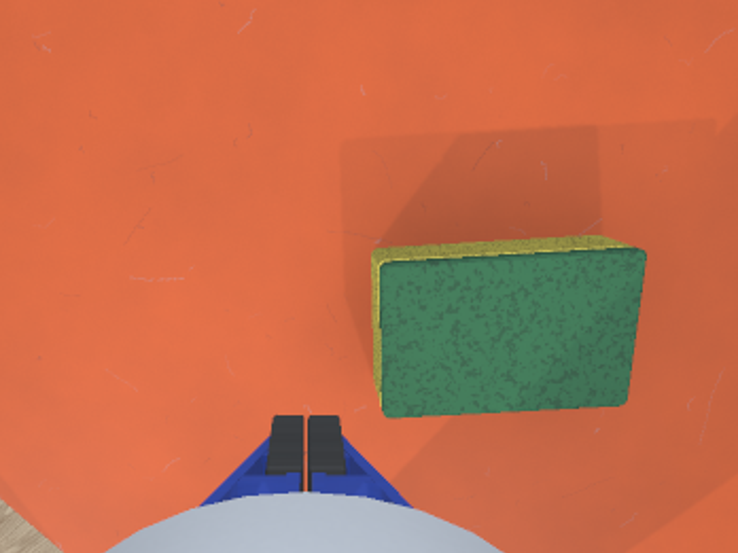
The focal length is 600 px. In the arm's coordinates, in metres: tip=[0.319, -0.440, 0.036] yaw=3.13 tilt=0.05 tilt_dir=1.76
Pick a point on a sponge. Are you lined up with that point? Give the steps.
Sponge: pixel (505, 325)
Spot straight below the gripper: (304, 313)
Offset right in the picture ~ 0.070 m
Offset up in the picture ~ 0.006 m
Picture right, in the arm's axes = (cos(yaw), sin(yaw)) = (cos(3.13), sin(3.13)) = (-1.000, 0.012)
Picture up, in the arm's axes = (-sin(yaw), cos(yaw)) = (-0.012, -1.000)
Move = offset right * picture right + offset up * picture up = 0.070 * (-1.000, 0.012) + 0.006 * (-0.012, -1.000) = (-0.070, -0.005) m
Target = tip + move = (0.319, -0.440) + (-0.070, -0.005) = (0.249, -0.445) m
Length of the move = sqrt((-0.070)**2 + (-0.005)**2) = 0.070 m
Lined up (within 0.02 m)? 0.070 >= 0.02, so no
